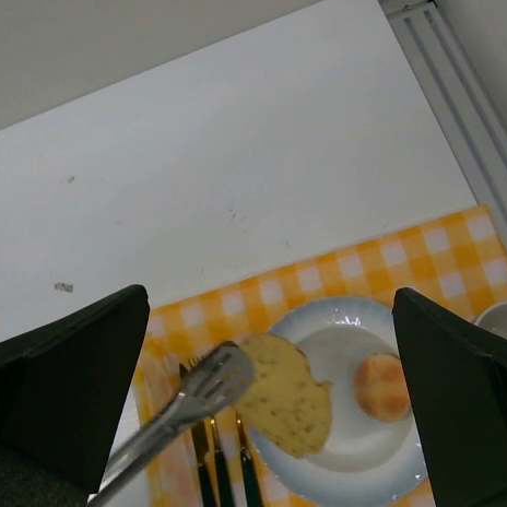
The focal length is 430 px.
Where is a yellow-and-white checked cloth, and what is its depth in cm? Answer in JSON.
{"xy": [451, 258], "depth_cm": 48.1}
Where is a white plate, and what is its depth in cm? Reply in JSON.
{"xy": [368, 466], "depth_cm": 42.4}
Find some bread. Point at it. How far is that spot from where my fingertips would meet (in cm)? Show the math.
Where the fingertips would meet: pixel (268, 296), depth ≈ 14.9 cm
Bread: pixel (380, 391), depth ≈ 41.8 cm
Ahead = object depth - fingertip depth = 41.8 - 14.9 = 26.9 cm
Right of the fingertips ≈ 9.9 cm
Down from the fingertips ≈ 12.8 cm
Total distance = √(ahead² + right² + down²) = √(26.9² + 9.9² + 12.8²) = 31.4 cm
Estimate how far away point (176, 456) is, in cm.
47.9
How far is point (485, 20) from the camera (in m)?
0.54
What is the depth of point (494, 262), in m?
0.47
